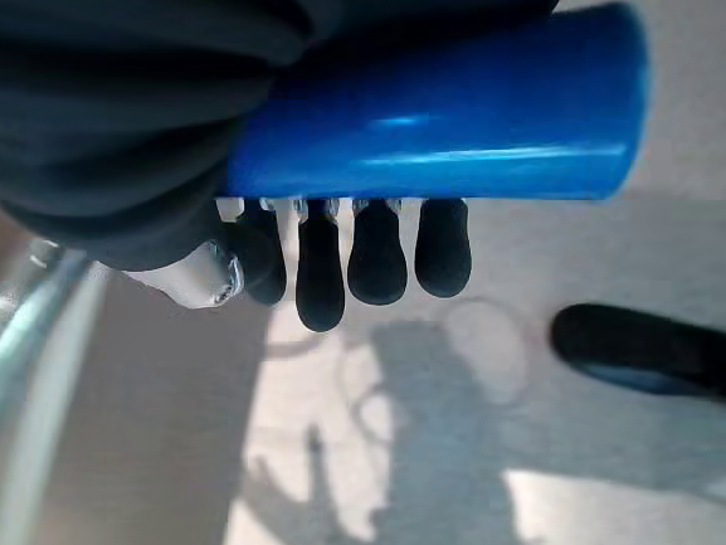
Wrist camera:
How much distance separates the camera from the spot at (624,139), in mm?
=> Roughly 77 mm
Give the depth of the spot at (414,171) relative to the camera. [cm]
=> Roughly 8.1 cm
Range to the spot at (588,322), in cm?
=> Roughly 48.5 cm
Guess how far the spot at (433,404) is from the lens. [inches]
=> Roughly 19.0 in
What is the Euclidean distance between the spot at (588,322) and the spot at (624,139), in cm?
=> Roughly 46.7 cm
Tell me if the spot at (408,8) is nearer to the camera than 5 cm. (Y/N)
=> N
